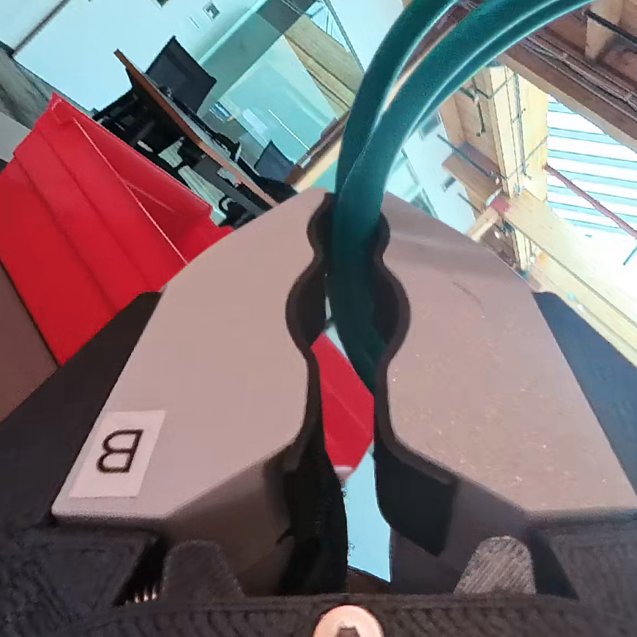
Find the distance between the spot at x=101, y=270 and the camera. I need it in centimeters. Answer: 36.2 cm
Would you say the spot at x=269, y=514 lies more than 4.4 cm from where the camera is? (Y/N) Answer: Y
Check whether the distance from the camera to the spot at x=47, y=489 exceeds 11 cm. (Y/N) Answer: N
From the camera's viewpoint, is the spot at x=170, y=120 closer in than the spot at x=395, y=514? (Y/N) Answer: N
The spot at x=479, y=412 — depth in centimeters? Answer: 7.6 cm
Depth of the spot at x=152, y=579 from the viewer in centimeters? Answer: 6.6 cm
